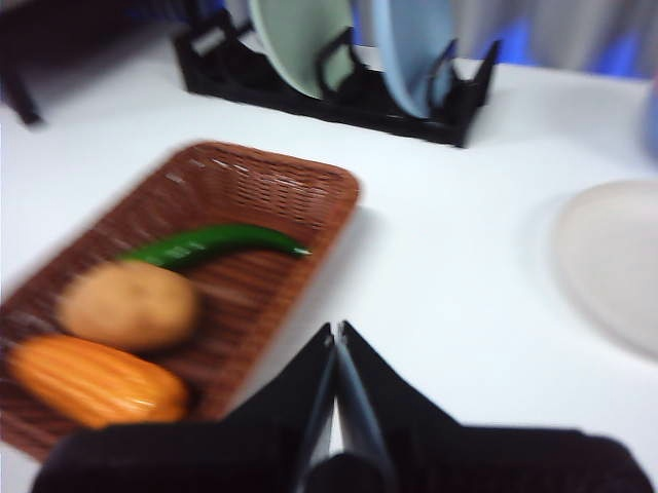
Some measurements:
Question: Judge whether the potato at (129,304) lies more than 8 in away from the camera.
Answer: yes

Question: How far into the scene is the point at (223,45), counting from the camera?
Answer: Approximately 25.7 in.

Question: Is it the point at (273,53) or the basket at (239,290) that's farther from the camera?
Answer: The point at (273,53) is further away.

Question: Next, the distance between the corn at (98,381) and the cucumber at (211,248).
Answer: Best guess: 5.7 in.

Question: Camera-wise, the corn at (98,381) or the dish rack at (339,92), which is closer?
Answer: The closer one is the corn.

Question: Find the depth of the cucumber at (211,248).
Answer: Depth: 15.6 in.

